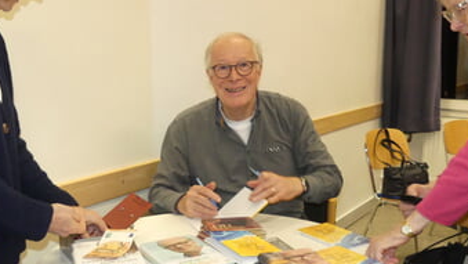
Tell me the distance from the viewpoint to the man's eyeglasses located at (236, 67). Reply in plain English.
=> Approximately 6.1 feet.
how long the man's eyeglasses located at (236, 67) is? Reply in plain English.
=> around 0.5 feet
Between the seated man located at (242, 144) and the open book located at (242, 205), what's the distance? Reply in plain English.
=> approx 0.9 feet
